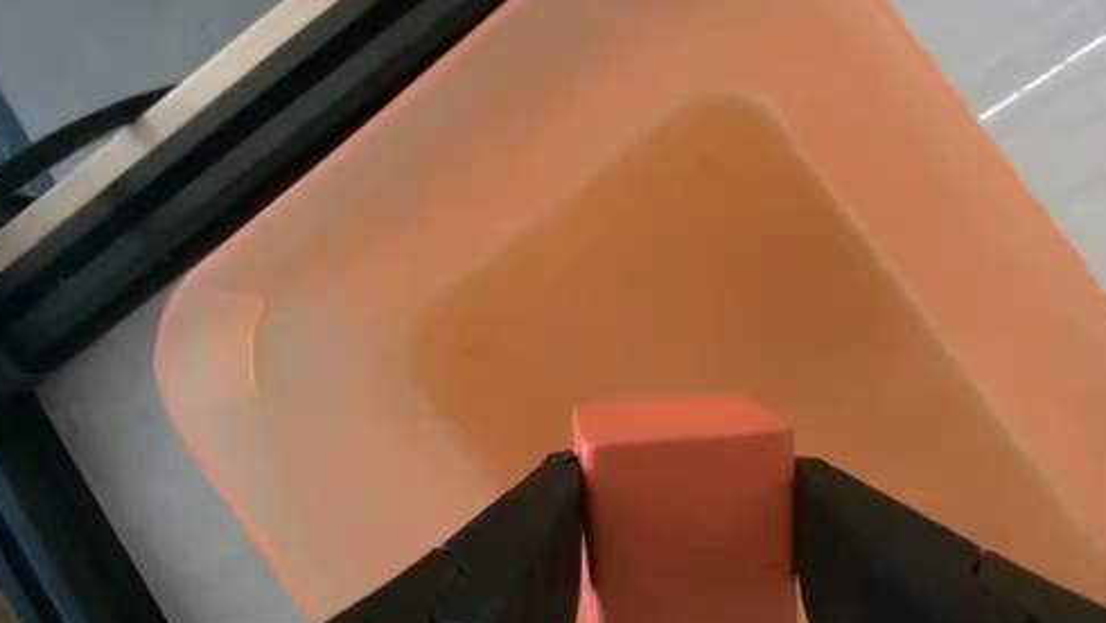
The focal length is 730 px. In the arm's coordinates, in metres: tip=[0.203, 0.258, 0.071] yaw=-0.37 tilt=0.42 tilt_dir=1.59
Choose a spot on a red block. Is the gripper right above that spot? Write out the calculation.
Red block: at (682, 518)
Where the gripper would land: (690, 486)
Gap right in the image ≈ 0.000 m
Gap up in the image ≈ -0.003 m
Image right, in the arm's axes = (cos(yaw), sin(yaw)) = (cos(-0.37), sin(-0.37)) = (0.932, -0.362)
Image up, in the arm's axes = (-sin(yaw), cos(yaw)) = (0.362, 0.932)
Move = gap right × image right + gap up × image up = 0.000 × (0.932, -0.362) + (-0.003) × (0.362, 0.932) = (-0.001, -0.003) m
Target = tip + move = (0.203, 0.258) + (-0.001, -0.003) = (0.202, 0.255) m
Distance to move = √((-0.001)² + (-0.003)²) = 0.003 m
Lined up (within 0.02 m)? 0.003 < 0.02, so yes
